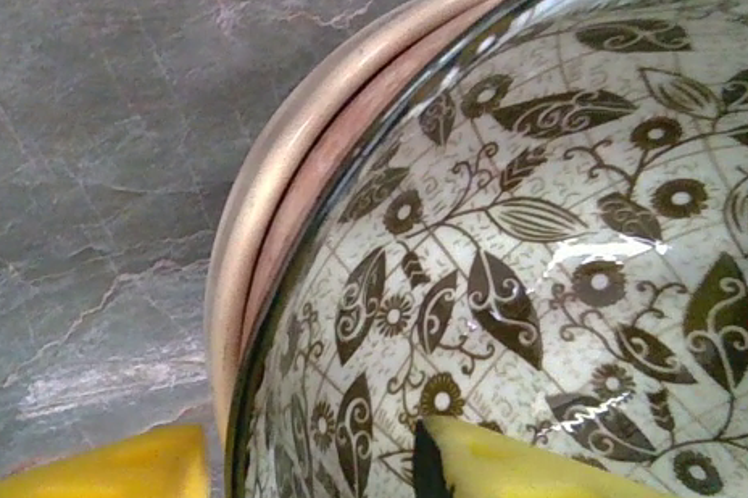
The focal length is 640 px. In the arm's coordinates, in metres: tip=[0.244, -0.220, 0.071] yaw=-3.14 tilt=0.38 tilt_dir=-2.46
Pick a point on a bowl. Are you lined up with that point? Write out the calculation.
Bowl: pixel (560, 252)
Where the gripper would land: (234, 313)
Error right in the image ≈ 0.063 m
Error up in the image ≈ 0.018 m
Image right, in the arm's axes = (cos(yaw), sin(yaw)) = (cos(-3.14), sin(-3.14)) = (-1.000, -0.002)
Image up, in the arm's axes = (-sin(yaw), cos(yaw)) = (0.002, -1.000)
Move = error right × image right + error up × image up = 0.063 × (-1.000, -0.002) + 0.018 × (0.002, -1.000) = (-0.063, -0.018) m
Goal = tip + move = (0.244, -0.220) + (-0.063, -0.018) = (0.181, -0.238) m
Distance to move = √((-0.063)² + (-0.018)²) = 0.066 m
Lined up (within 0.02 m)? 0.066 ≥ 0.02, so no
